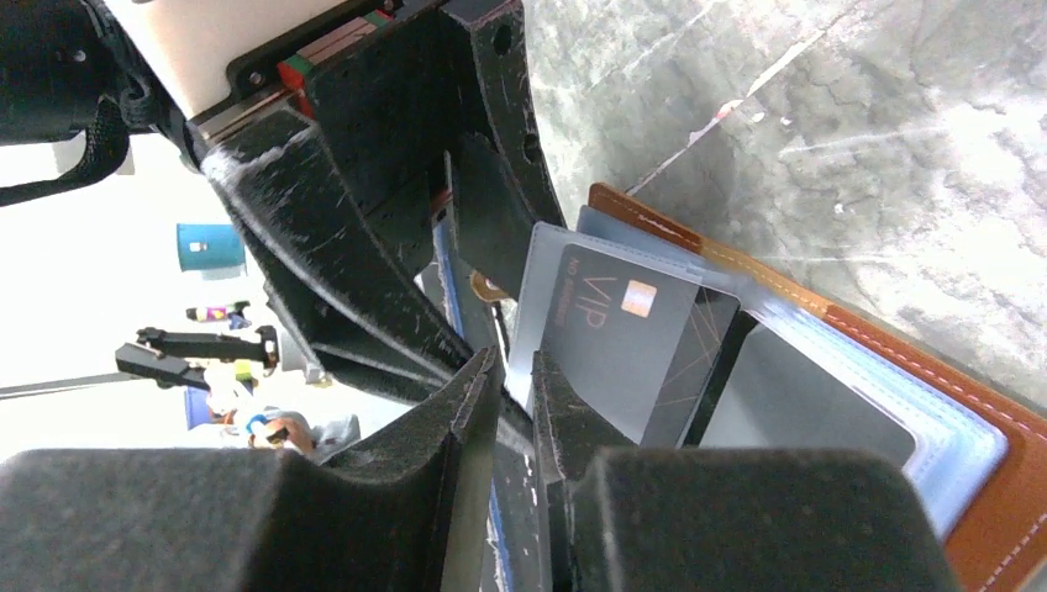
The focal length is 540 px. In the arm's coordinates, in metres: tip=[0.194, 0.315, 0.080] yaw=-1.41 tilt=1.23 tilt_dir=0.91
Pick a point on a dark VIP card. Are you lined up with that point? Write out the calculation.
Dark VIP card: at (630, 352)
Where the gripper would land, going straight down: (695, 338)
Offset right in the picture ≈ -0.001 m
Offset up in the picture ≈ -0.003 m
Picture right, in the arm's axes = (cos(yaw), sin(yaw)) = (cos(-1.41), sin(-1.41)) = (0.160, -0.987)
Picture up, in the arm's axes = (-sin(yaw), cos(yaw)) = (0.987, 0.160)
Move = offset right × picture right + offset up × picture up = -0.001 × (0.160, -0.987) + (-0.003) × (0.987, 0.160) = (-0.003, 0.001) m
Goal = tip + move = (0.194, 0.315) + (-0.003, 0.001) = (0.191, 0.316) m
Distance to move = √((-0.003)² + 0.001²) = 0.003 m
Lined up (within 0.02 m)? 0.003 < 0.02, so yes
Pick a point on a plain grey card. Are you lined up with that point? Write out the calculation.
Plain grey card: at (803, 413)
Where the gripper would land, going straight down: (695, 338)
Offset right in the picture ≈ 0.048 m
Offset up in the picture ≈ -0.010 m
Picture right, in the arm's axes = (cos(yaw), sin(yaw)) = (cos(-1.41), sin(-1.41)) = (0.160, -0.987)
Picture up, in the arm's axes = (-sin(yaw), cos(yaw)) = (0.987, 0.160)
Move = offset right × picture right + offset up × picture up = 0.048 × (0.160, -0.987) + (-0.010) × (0.987, 0.160) = (-0.002, -0.049) m
Goal = tip + move = (0.194, 0.315) + (-0.002, -0.049) = (0.192, 0.266) m
Distance to move = √((-0.002)² + (-0.049)²) = 0.049 m
Lined up (within 0.02 m)? 0.049 ≥ 0.02, so no
